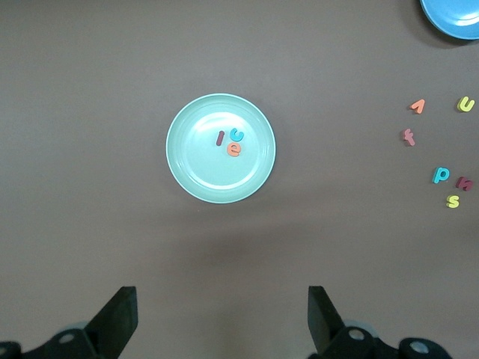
how wide would u say the green plate located at (218, 176) is
Reply in plain English. Answer: That'd be about 0.195 metres.
